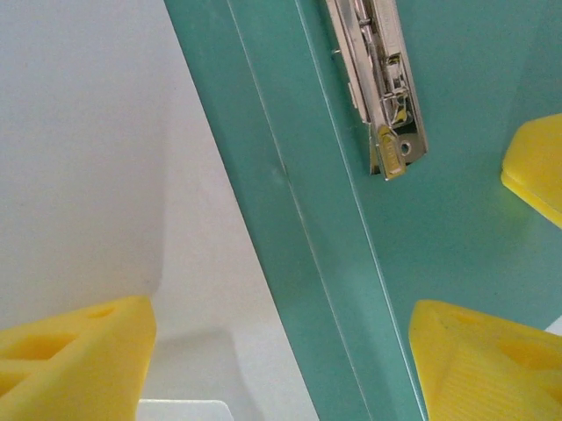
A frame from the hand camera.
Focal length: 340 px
Input: Which is farther out, point (377, 210) or point (181, 89)? Use a full sentence.
Output: Comparing how far point (377, 210) and point (181, 89) are from the camera, the farther is point (377, 210).
Input: Of the open folder at (474, 114) and point (87, 247), which is a longer way from the camera? Use a full sentence.
Output: For the open folder at (474, 114) versus point (87, 247), the deeper object is the open folder at (474, 114).
Input: Point (338, 157) — depth in inches? Use a full sentence.
Output: Seen from the camera, point (338, 157) lies at a depth of 4.5 inches.
Input: Quick one: depth of point (310, 35) in inches? Tell me briefly.
Output: The depth of point (310, 35) is 4.2 inches.
Input: What is the depth value of point (285, 55) in inches? Use a full sentence.
Output: Seen from the camera, point (285, 55) lies at a depth of 4.1 inches.
